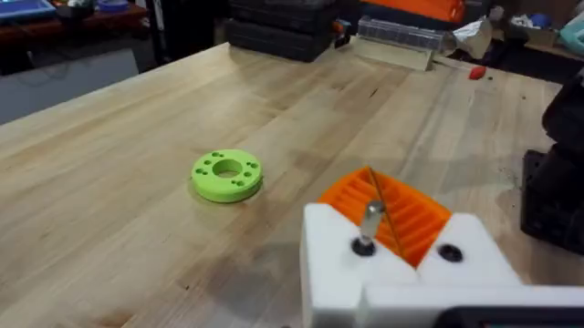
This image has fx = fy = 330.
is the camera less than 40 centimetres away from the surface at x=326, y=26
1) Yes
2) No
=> 2
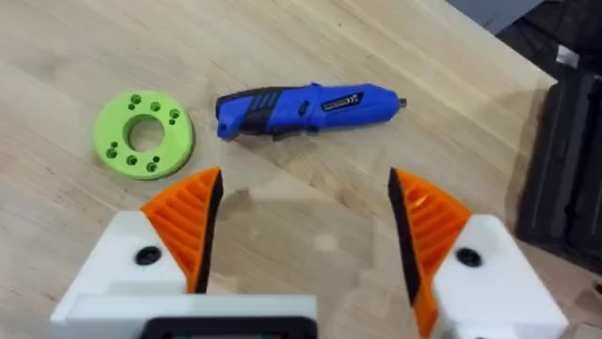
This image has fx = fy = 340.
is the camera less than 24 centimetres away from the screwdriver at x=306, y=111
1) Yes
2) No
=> 2
